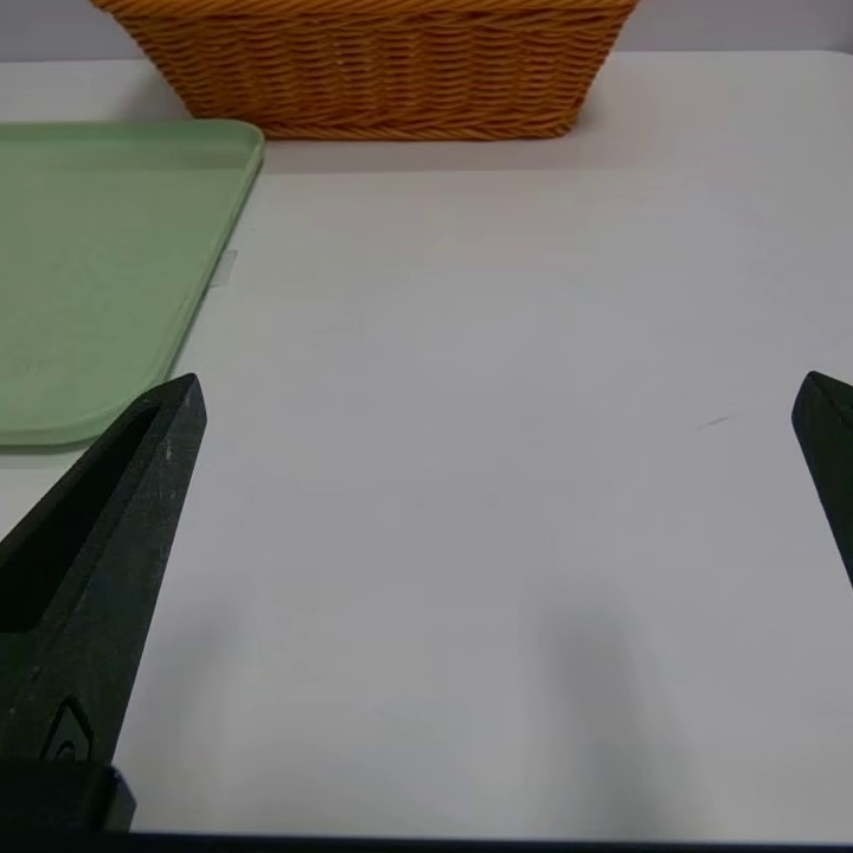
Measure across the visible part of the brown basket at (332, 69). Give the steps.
Real span ≈ 24.1 cm
Edge pixels: (159, 69), (597, 69)
Span in pixels = 597 - 159 = 438 px
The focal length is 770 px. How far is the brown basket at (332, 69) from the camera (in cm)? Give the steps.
Distance = focal length * real span / span in pixels = 770 * 24.1 / 438 = 42.4 cm
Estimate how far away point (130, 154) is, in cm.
44.5
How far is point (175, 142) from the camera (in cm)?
45.3
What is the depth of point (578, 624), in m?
0.20
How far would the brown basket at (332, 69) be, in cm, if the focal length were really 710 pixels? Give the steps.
Distance = focal length * real span / span in pixels = 710 * 24.1 / 438 = 39.1 cm
